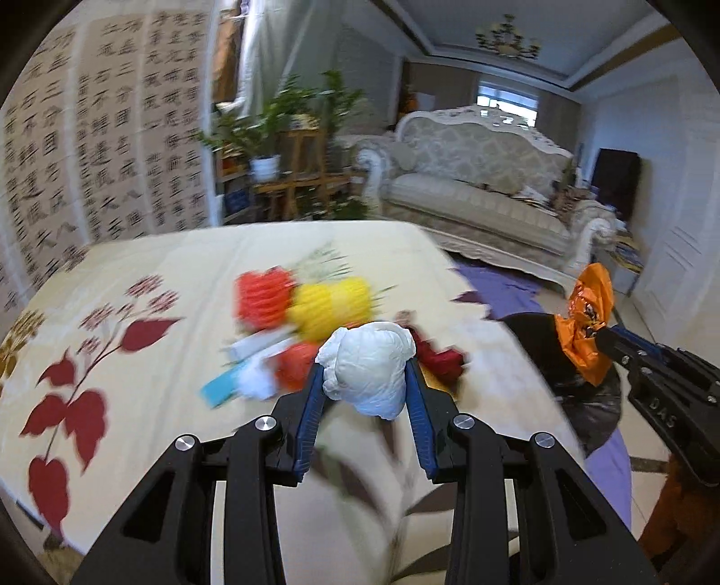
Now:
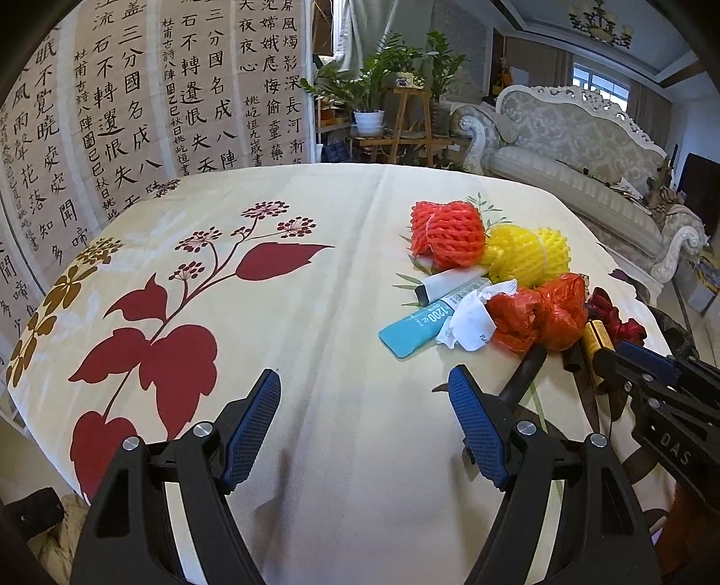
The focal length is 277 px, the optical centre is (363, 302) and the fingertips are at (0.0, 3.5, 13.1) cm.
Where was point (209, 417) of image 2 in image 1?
[104, 453]
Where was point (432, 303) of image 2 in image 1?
[241, 362]
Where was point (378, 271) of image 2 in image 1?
[211, 337]
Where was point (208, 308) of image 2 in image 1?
[102, 375]
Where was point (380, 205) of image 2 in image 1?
[231, 272]
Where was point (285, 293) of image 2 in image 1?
[148, 362]
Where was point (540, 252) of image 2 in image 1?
[333, 306]
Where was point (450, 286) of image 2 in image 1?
[257, 346]
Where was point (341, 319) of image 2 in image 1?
[179, 381]
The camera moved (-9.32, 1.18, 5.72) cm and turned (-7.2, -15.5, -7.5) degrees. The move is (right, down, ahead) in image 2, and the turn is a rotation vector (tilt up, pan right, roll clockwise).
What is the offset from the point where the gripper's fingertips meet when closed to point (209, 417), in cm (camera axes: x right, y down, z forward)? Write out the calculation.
Match in image 1: (104, 453)
Lens distortion: too large to triangulate
Depth ≈ 12.7 cm
Right of the camera ≈ -8.6 cm
Down from the camera ≈ 6.4 cm
Offset = (right, down, depth) - fingertips = (-8.6, 6.4, 12.7) - (0.0, 3.5, 13.1) = (-8.6, 2.9, -0.4) cm
If I closed now, would that point be between the fingertips? no
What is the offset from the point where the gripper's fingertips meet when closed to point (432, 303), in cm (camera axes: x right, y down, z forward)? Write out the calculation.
Match in image 1: (241, 362)
Lens distortion: too large to triangulate
Depth ≈ 18.5 cm
Right of the camera = (x - centre x) × depth / focal length = (432 - 363) × 18.5 / 277 = 4.6 cm
Down from the camera = (y - centre y) × depth / focal length = (303 - 302) × 18.5 / 277 = 0.1 cm
Offset = (right, down, depth) - fingertips = (4.6, 0.1, 18.5) - (0.0, 3.5, 13.1) = (4.6, -3.4, 5.4) cm
If I closed now, would that point be between the fingertips? no
